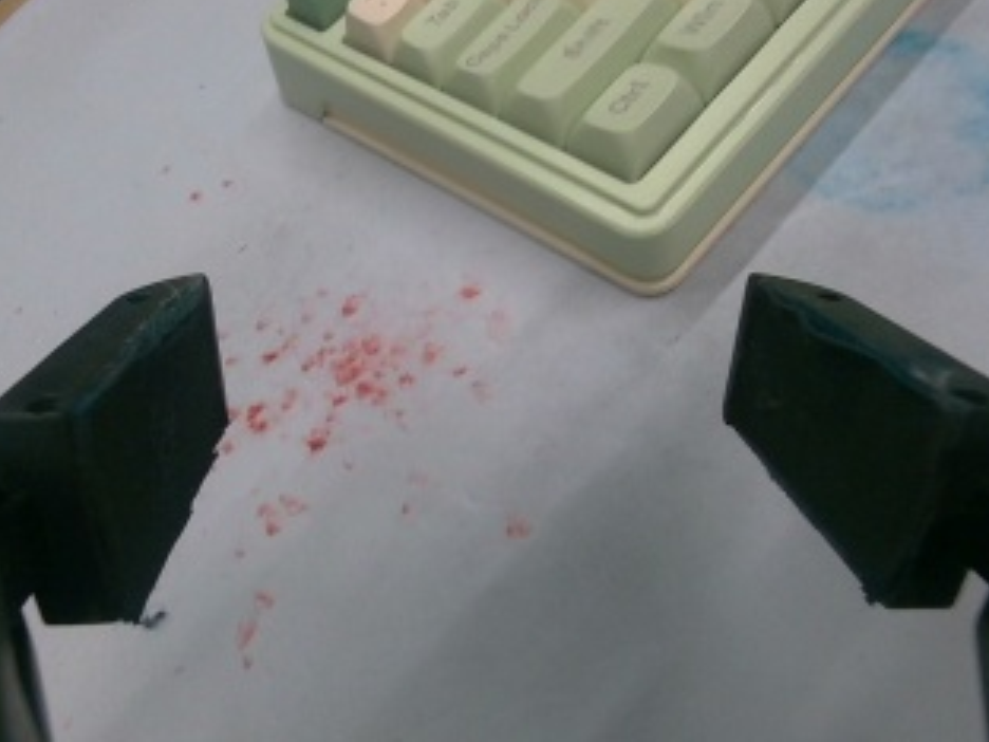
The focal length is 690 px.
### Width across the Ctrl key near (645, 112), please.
0.022 meters.

